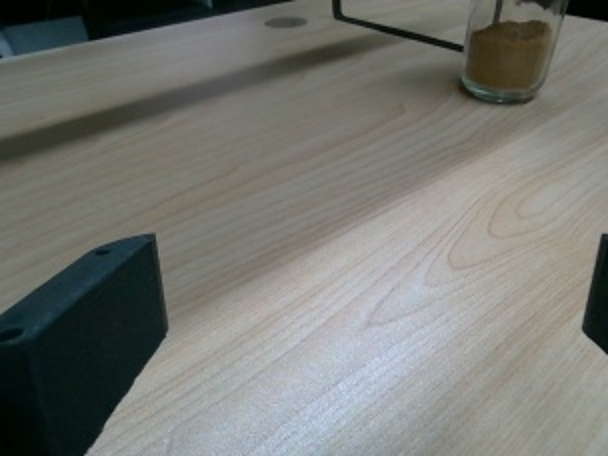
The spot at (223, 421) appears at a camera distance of 18.8 cm.
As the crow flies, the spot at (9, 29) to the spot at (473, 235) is 161.2 cm.
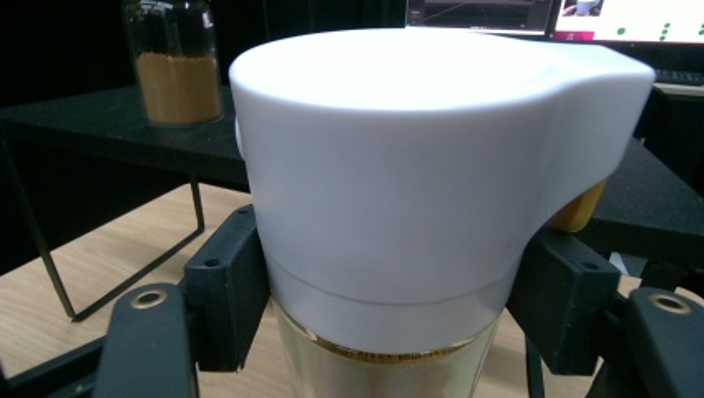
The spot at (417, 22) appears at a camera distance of 204.5 cm.
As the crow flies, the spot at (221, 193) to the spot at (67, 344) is 30.0 cm.
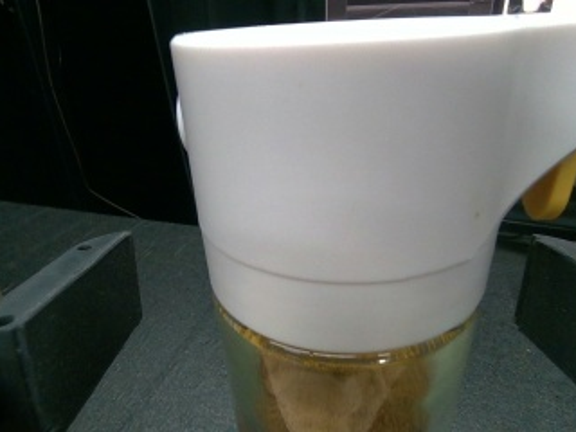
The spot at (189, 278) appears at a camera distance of 26.9 cm.
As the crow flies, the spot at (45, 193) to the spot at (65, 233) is 111.5 cm.
